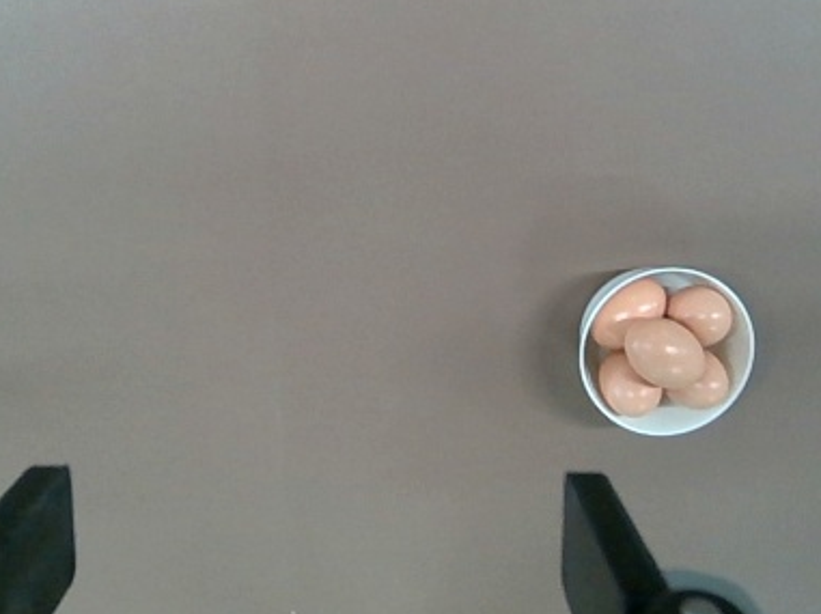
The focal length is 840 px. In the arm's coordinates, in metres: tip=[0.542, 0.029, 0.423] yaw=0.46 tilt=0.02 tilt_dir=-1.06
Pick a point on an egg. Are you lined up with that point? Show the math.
Egg: pixel (641, 300)
Spot straight below the gripper: (358, 191)
Error right in the image ≈ 0.189 m
Error up in the image ≈ -0.071 m
Image right, in the arm's axes = (cos(yaw), sin(yaw)) = (cos(0.46), sin(0.46)) = (0.896, 0.444)
Image up, in the arm's axes = (-sin(yaw), cos(yaw)) = (-0.444, 0.896)
Move = error right * image right + error up * image up = 0.189 * (0.896, 0.444) + (-0.071) * (-0.444, 0.896) = (0.201, 0.020) m
New position = tip + move = (0.542, 0.029) + (0.201, 0.020) = (0.743, 0.049) m
Distance to move = sqrt(0.201^2 + 0.020^2) = 0.202 m
Lined up (within 0.02 m)? 0.202 >= 0.02, so no
